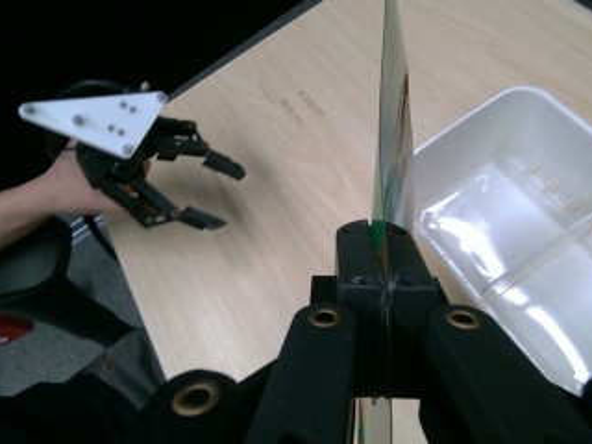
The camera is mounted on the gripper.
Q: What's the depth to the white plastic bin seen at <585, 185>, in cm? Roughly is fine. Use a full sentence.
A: Looking through the camera, the white plastic bin seen at <585, 185> is about 31 cm away.
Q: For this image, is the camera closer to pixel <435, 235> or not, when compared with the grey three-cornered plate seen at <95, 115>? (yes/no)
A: no
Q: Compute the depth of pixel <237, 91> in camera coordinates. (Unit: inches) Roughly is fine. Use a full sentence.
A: Relative to the camera, pixel <237, 91> sits at a depth of 21 in.
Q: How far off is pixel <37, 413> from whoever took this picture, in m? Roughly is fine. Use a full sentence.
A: The distance between the lens and pixel <37, 413> is 0.47 m.
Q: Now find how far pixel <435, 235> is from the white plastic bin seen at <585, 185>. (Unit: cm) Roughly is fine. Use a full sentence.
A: The white plastic bin seen at <585, 185> and pixel <435, 235> are 13 cm apart.
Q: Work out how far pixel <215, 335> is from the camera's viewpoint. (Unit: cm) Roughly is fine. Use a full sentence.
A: The camera is separated from pixel <215, 335> by 41 cm.
